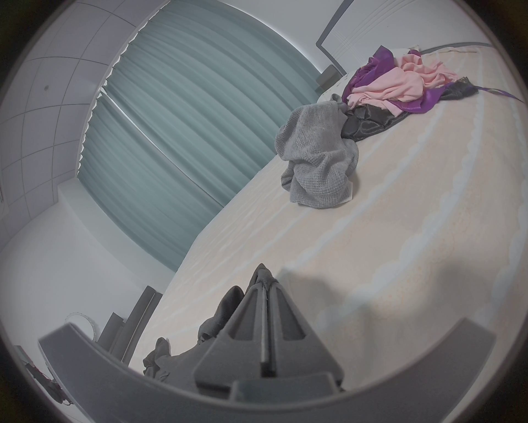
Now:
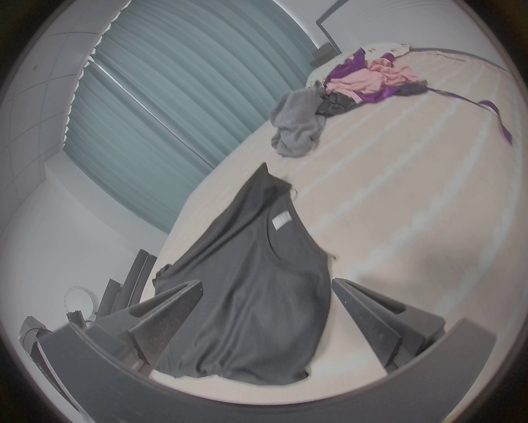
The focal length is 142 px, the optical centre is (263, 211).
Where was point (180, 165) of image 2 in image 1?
[189, 203]
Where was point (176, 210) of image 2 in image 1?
[185, 248]
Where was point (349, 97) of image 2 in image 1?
[383, 109]
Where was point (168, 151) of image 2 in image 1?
[177, 188]
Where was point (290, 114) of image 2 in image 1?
[307, 138]
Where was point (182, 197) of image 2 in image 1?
[191, 235]
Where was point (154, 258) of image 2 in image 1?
[161, 296]
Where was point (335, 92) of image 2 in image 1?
[363, 104]
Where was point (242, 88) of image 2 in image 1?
[249, 122]
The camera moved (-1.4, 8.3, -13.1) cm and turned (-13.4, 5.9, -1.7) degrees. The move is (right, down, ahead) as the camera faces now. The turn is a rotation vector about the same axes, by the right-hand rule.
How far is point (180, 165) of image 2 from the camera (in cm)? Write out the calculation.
In image 1: (189, 203)
Lens distortion: too large to triangulate
Depth ≈ 152.4 cm
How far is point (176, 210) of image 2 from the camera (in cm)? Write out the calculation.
In image 1: (185, 248)
Lens distortion: too large to triangulate
Depth ≈ 195.2 cm
